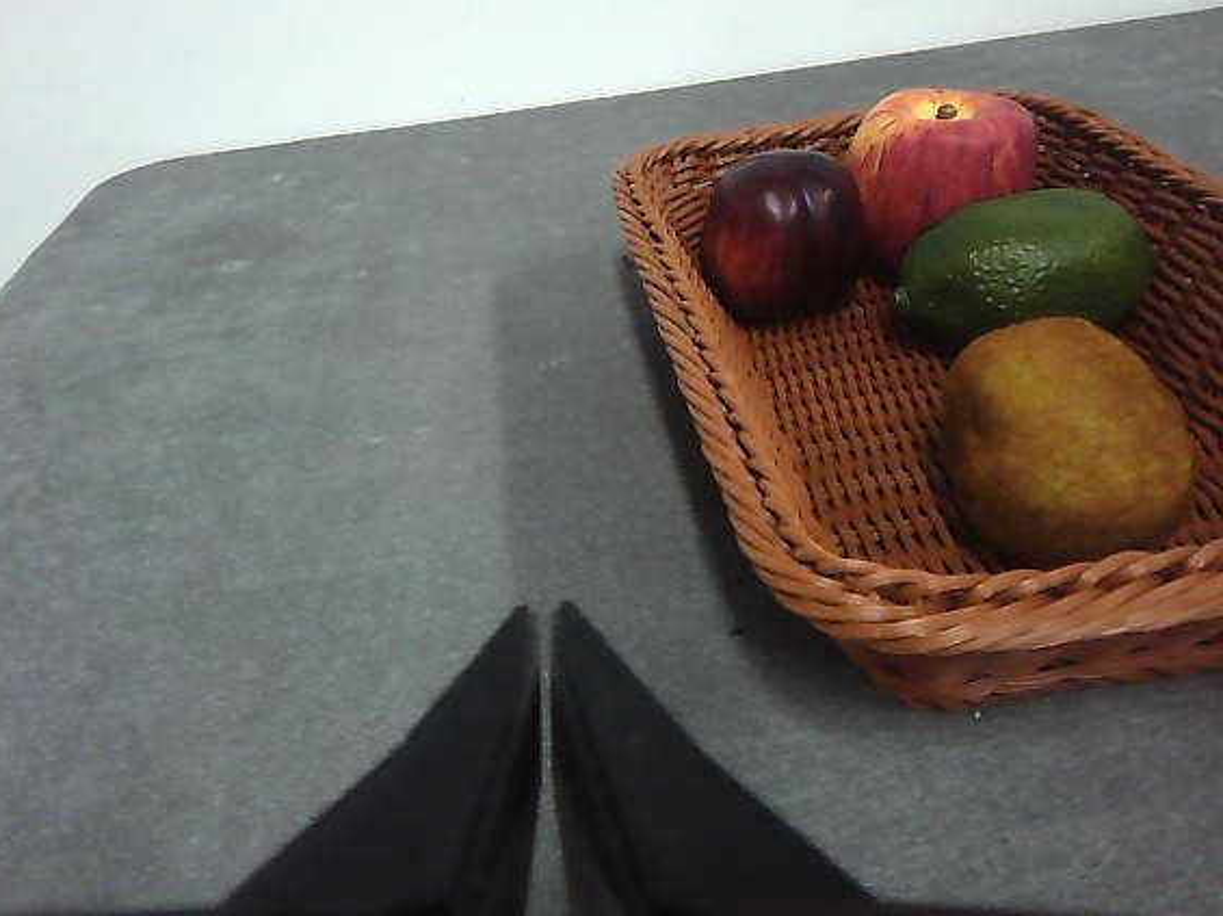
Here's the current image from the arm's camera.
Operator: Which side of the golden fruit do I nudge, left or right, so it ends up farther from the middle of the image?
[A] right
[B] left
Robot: B
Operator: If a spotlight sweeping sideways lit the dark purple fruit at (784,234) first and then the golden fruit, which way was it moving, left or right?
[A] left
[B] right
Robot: B
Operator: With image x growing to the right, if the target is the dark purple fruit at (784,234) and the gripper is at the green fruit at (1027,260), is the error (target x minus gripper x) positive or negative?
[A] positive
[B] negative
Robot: B
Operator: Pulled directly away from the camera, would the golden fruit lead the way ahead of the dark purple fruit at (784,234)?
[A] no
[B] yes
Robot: A
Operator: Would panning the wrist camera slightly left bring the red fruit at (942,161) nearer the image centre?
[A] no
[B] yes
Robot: A
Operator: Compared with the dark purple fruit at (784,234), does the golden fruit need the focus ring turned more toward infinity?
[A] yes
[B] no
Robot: B
